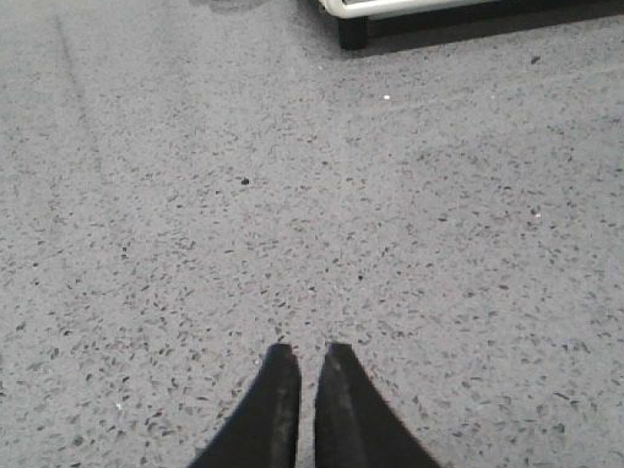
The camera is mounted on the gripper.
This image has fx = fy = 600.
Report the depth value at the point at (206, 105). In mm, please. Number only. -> 321
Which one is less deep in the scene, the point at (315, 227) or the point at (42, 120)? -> point at (315, 227)
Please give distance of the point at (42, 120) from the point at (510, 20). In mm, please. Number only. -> 286
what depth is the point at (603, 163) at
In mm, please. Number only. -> 242
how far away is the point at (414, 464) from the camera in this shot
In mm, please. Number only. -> 75
